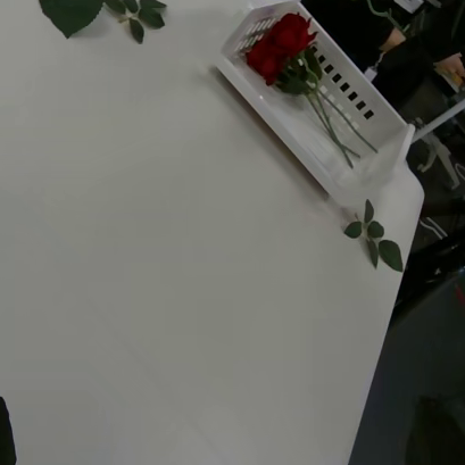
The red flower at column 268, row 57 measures 6cm across.
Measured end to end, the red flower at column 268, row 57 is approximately 12cm.
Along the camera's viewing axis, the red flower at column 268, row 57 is 79cm out.
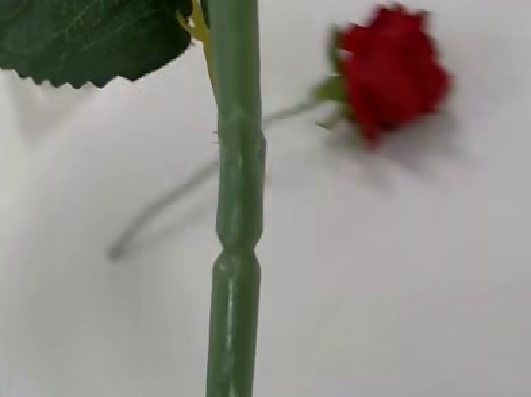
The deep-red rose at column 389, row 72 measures 5cm across.
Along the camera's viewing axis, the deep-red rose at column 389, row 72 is 31cm out.
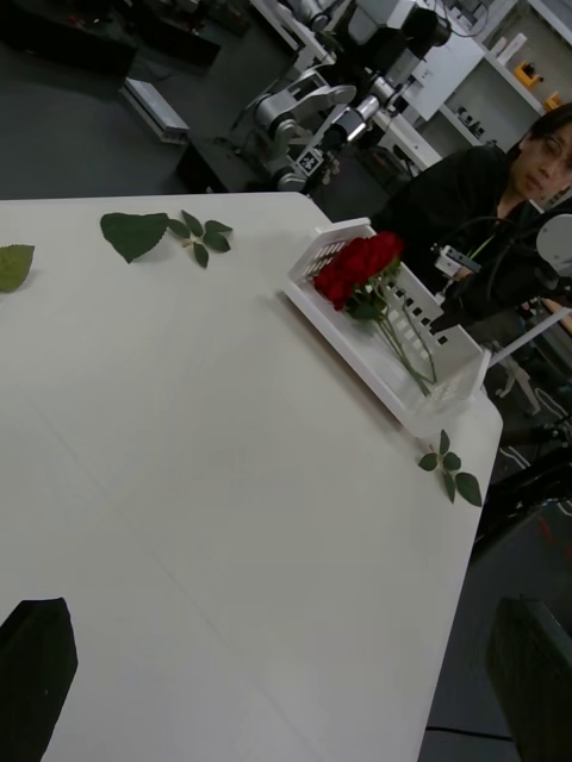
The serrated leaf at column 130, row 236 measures 7cm across.
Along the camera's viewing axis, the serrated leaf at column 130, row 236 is 61cm out.
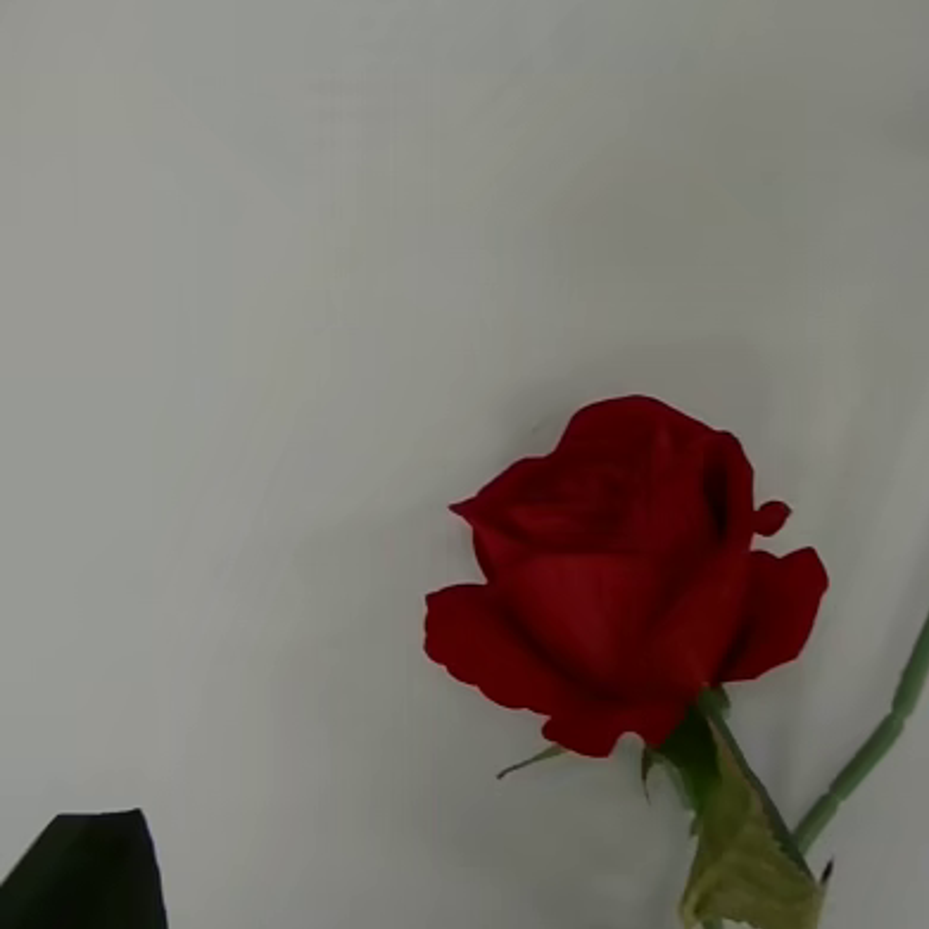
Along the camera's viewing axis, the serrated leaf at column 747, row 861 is 22cm out.
